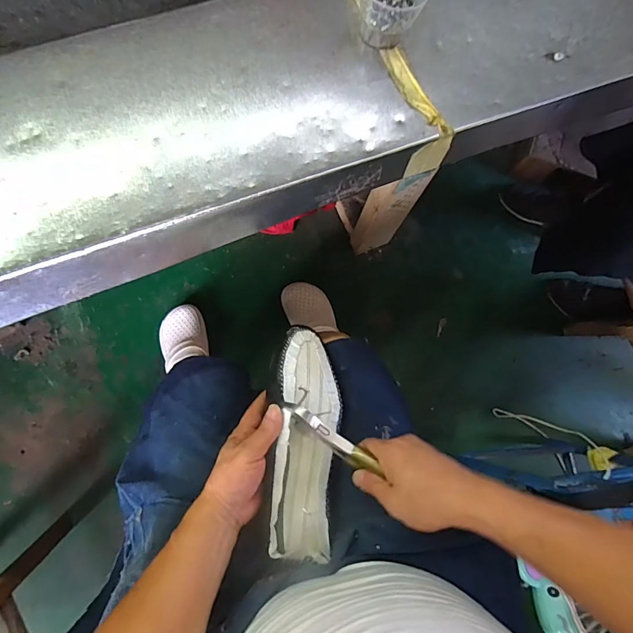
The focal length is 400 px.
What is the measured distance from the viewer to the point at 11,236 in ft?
1.101

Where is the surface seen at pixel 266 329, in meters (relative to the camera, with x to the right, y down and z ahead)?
(-0.133, 0.033, 1.059)

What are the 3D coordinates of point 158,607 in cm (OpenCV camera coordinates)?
(-13.2, 24.2, 32.7)

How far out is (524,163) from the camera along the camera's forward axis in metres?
1.185

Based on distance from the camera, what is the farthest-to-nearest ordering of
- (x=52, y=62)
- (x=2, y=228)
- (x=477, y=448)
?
(x=477, y=448)
(x=52, y=62)
(x=2, y=228)

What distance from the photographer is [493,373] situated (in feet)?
3.579

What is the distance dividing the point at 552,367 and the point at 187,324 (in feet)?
3.119

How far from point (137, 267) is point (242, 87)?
0.201m

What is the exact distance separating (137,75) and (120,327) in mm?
755

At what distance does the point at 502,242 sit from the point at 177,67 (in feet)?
3.336

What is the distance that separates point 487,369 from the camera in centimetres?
109.2

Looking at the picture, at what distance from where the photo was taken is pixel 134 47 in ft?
1.273

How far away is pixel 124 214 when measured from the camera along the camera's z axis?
351 millimetres

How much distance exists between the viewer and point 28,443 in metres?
0.919

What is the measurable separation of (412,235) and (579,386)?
1.926ft

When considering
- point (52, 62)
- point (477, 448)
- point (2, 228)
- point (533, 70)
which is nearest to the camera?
point (2, 228)

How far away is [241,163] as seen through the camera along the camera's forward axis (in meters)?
0.374

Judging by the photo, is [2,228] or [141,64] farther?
[141,64]

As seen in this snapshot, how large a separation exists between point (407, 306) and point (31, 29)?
892 mm

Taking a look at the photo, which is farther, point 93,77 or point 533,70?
point 533,70

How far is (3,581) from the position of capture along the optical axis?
667 millimetres

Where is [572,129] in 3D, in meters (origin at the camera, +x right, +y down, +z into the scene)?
(0.679, -0.498, 1.124)

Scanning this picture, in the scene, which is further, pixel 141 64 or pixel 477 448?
pixel 477 448
